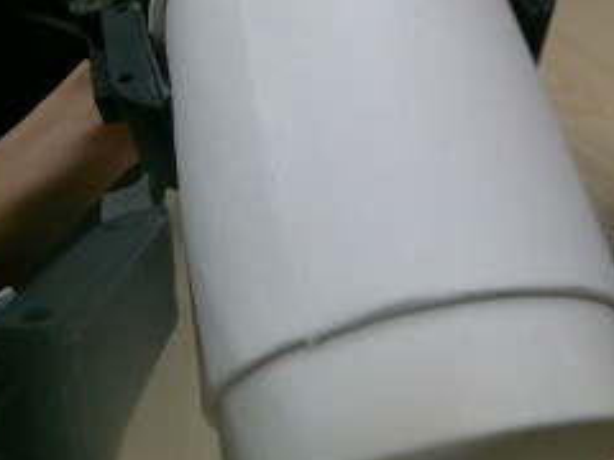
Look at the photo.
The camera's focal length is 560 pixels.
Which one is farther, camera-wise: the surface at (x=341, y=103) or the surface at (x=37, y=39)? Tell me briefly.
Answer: It would be the surface at (x=37, y=39).
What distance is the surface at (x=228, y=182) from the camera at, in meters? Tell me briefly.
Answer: I'd estimate 0.079 m.
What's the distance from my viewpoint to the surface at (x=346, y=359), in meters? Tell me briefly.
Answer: 0.062 m.
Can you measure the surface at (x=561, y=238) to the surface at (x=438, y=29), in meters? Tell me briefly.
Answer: They're about 0.034 m apart.
